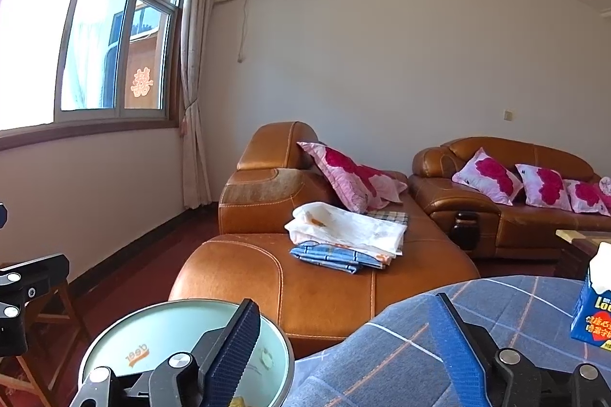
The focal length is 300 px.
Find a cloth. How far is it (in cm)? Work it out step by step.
Pixel: (333, 257)
Edge pixels: (293, 247), (382, 268)
Size in pixels = sqrt((382 - 293)^2 + (268 - 247)^2) = 91 px
Actual size: about 28.8 cm
Depth = focal length * actual size / size in pixels = 300 * 28.8 / 91 = 94.9 cm
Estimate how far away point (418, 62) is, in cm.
235.3
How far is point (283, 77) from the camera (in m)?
2.411
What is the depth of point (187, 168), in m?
2.326
